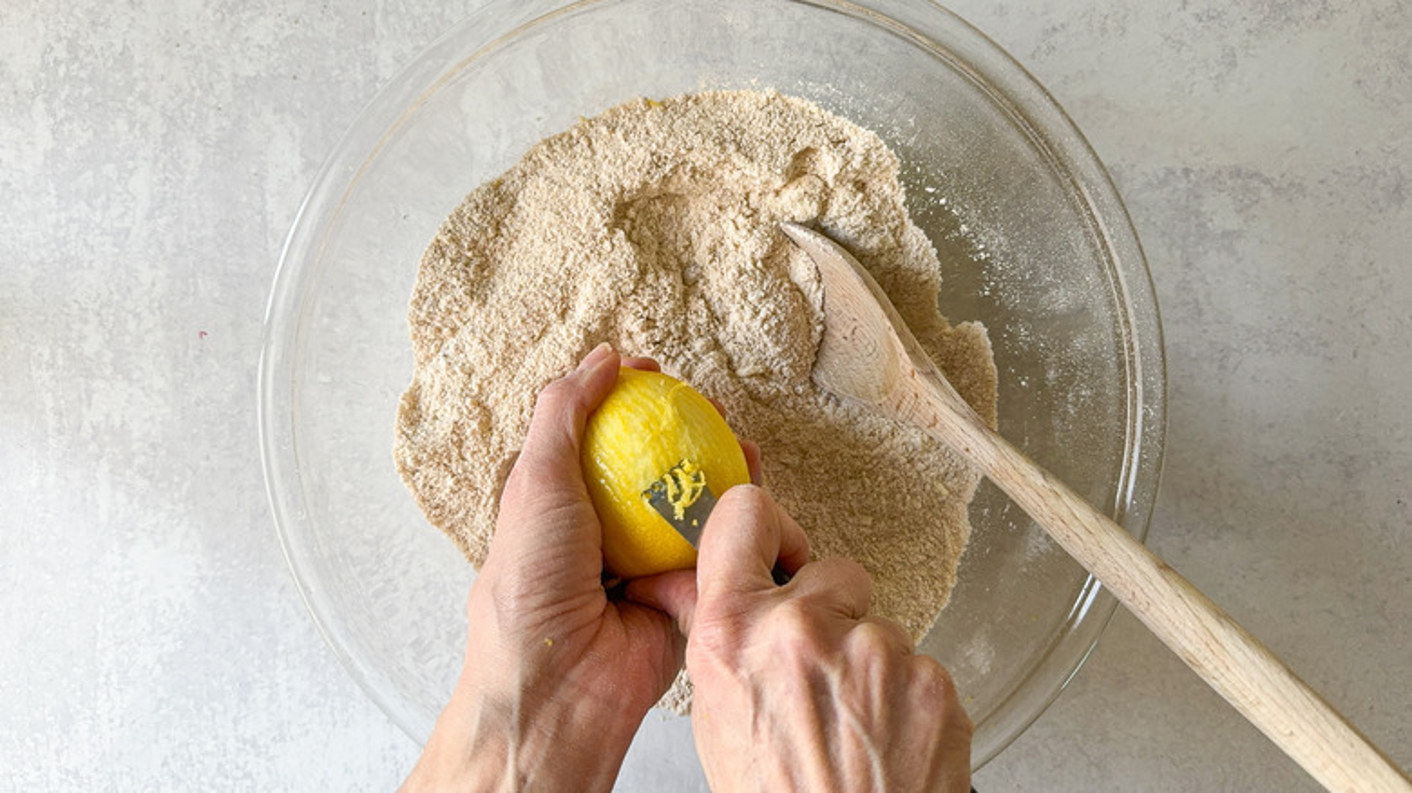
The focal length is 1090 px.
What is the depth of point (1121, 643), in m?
0.537
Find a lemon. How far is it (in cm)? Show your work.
Pixel: (648, 457)
Edges: (636, 576), (670, 377)
Size in pixels = sqrt((670 - 636)**2 + (576 - 377)**2) = 202 px
Actual size ~ 7.5 cm
Depth = focal length * actual size / size in pixels = 1090 * 7.5 / 202 = 40.5 cm
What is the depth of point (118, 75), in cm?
55.4
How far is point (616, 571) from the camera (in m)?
0.439
